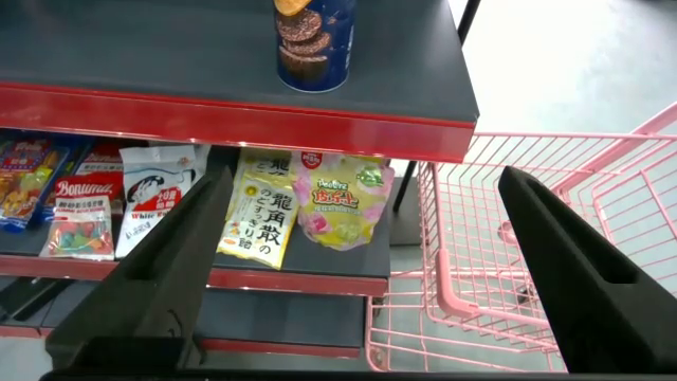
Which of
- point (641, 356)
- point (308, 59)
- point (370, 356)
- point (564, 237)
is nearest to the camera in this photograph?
point (641, 356)

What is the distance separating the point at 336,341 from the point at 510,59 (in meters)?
1.860

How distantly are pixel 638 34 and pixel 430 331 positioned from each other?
2547 millimetres

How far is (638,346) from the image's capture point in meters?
0.065

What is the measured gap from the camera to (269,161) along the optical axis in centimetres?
75.1

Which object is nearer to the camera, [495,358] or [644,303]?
[644,303]

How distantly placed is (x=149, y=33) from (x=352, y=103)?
21.9 centimetres

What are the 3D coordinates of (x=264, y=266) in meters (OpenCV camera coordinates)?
(-0.131, 0.138, 0.644)

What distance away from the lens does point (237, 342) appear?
3.096ft

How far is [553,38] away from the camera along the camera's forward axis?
2.148 meters

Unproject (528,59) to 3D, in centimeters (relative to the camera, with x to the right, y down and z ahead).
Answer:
(112.4, -77.0, 200.3)

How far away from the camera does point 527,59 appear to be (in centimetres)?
200.2

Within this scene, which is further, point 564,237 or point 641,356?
point 564,237

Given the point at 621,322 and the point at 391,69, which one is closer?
the point at 621,322

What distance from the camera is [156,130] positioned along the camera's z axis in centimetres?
30.7

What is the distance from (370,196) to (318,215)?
0.353 ft

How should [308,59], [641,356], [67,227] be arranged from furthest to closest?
[67,227] > [308,59] > [641,356]

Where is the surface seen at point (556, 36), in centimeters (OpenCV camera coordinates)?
(139.8, -98.1, 216.6)

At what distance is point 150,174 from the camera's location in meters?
0.676

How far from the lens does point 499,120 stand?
5.615 feet

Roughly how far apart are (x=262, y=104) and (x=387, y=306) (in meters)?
0.838

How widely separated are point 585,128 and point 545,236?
2.062 metres

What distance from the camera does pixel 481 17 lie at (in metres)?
2.187
